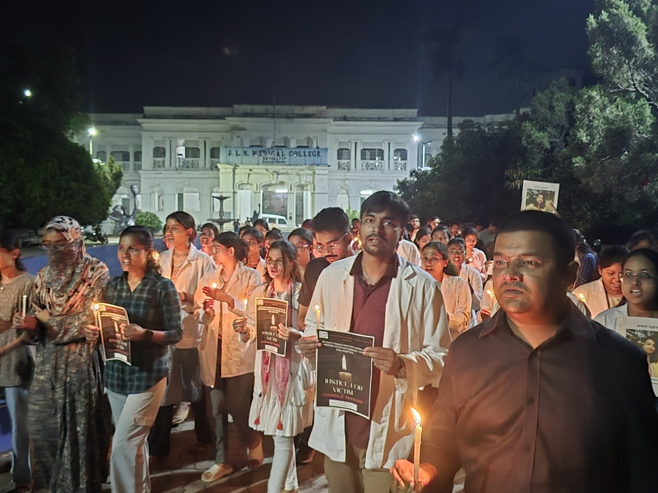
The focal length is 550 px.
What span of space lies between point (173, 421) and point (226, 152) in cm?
4421

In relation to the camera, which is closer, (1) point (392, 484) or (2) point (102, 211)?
(1) point (392, 484)

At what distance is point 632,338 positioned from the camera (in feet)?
10.8

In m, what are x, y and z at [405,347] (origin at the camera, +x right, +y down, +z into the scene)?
(0.42, 0.55, 2.99)

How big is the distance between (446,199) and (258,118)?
3155 cm

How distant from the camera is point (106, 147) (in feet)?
175

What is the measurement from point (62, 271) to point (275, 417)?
1.90 m

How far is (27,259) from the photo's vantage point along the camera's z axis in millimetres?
7164

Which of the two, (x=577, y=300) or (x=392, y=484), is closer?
(x=392, y=484)

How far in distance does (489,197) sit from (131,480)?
19956 mm

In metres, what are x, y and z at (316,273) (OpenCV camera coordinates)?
(-0.09, 0.20, 4.14)

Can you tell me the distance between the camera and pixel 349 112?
50781 millimetres

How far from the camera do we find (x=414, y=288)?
3.03 meters

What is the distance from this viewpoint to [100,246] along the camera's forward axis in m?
11.6

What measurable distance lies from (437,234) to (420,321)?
587cm

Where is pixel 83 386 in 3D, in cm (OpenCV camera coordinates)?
(-176, 100, 393)

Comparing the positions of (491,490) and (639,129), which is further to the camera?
(639,129)

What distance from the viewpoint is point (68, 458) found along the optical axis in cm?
386

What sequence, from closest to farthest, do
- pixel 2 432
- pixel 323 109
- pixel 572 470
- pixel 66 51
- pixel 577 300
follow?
1. pixel 572 470
2. pixel 577 300
3. pixel 2 432
4. pixel 66 51
5. pixel 323 109

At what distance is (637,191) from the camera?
12203mm

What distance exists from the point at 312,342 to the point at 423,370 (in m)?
0.62

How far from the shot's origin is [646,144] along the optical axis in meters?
11.8

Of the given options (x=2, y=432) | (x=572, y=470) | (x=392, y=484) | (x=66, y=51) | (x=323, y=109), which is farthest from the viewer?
(x=323, y=109)
